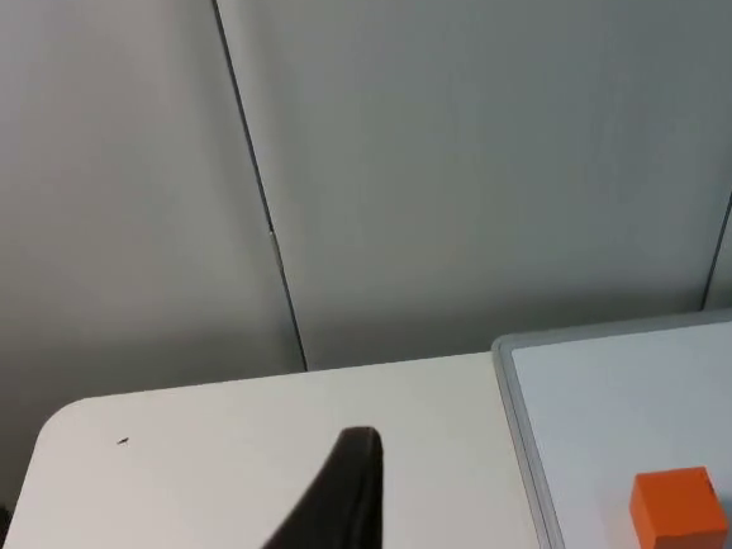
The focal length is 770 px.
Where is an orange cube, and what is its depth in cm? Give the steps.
Location: (680, 510)
Edges: (630, 507), (722, 507)
Size in pixels = 722 - 630 = 92 px
Physical size ~ 6.4 cm
Depth = focal length * physical size / size in pixels = 770 * 6.4 / 92 = 53.6 cm
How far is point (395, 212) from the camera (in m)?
0.658
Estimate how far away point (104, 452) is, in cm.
66.5
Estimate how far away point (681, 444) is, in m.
0.626
